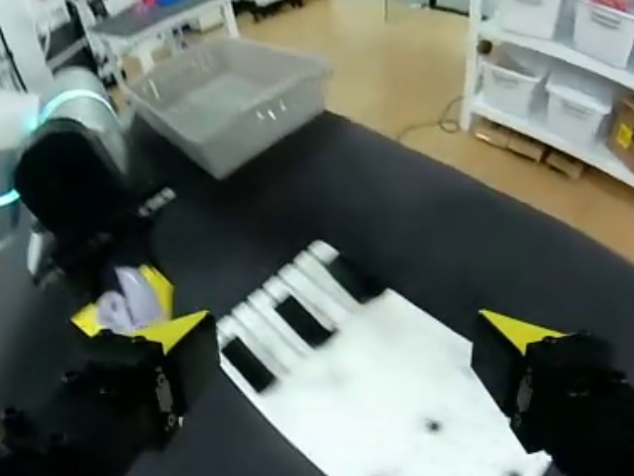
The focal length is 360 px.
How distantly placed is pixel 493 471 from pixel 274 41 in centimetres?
322.5

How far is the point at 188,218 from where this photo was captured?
0.431 metres

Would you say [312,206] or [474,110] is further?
[474,110]

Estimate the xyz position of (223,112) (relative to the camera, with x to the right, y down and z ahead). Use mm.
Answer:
(-169, -216, 588)

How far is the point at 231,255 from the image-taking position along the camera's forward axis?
1.259 feet

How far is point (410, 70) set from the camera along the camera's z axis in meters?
2.106

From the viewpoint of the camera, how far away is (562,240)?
1.050 ft

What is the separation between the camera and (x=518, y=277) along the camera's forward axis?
0.306m

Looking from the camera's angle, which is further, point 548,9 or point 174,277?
point 548,9

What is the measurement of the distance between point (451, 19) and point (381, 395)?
11.188 ft

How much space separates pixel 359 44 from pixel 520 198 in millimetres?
1849

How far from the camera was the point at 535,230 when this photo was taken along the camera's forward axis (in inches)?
13.19

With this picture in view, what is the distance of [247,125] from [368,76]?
1944 mm

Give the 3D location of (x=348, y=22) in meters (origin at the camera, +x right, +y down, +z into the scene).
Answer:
(0.248, -1.959, 2.835)

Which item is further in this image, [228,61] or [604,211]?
[604,211]

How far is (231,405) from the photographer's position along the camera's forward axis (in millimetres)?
278

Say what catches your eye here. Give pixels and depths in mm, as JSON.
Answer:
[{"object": "board", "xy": [378, 390], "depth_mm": 264}, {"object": "box", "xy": [223, 95], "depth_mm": 632}]

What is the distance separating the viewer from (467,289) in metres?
0.312
